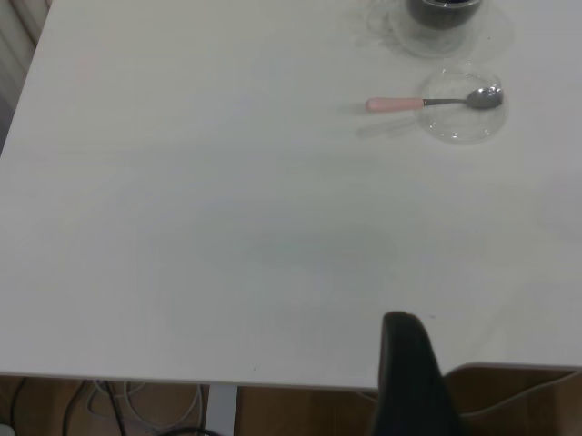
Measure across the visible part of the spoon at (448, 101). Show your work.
Real size ~ 13.2 cm
Edge pixels: (367, 109), (502, 96)
Size in pixels = sqrt((502 - 367)**2 + (109 - 96)**2) = 136 px
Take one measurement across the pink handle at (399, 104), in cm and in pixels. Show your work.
Real size ~ 5.6 cm
Edge pixels: (366, 104), (423, 104)
Size in pixels = 423 - 366 = 57 px
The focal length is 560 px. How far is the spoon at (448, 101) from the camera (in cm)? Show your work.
Depth = focal length * real size / size in pixels = 560 * 13.2 / 136 = 54.4 cm
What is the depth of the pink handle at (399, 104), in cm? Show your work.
Depth = focal length * real size / size in pixels = 560 * 5.6 / 57 = 55.0 cm
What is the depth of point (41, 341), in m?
0.47
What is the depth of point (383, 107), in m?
0.55
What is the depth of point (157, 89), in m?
0.58
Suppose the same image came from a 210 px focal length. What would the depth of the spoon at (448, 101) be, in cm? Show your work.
Depth = focal length * real size / size in pixels = 210 * 13.2 / 136 = 20.4 cm
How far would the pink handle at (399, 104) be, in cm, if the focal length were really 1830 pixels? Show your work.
Depth = focal length * real size / size in pixels = 1830 * 5.6 / 57 = 179.8 cm
